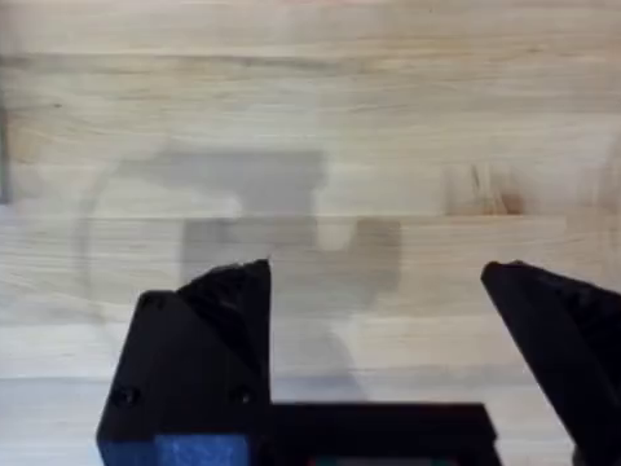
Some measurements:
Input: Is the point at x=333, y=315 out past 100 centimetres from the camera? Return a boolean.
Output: false
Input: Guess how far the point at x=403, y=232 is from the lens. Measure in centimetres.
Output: approx. 43.2 centimetres
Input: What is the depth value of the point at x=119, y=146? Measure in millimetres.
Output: approx. 390 millimetres
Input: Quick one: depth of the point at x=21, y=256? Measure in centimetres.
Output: approx. 38.3 centimetres
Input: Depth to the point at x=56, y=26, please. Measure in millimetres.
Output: approx. 376 millimetres
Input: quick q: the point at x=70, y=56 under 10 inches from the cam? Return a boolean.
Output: false
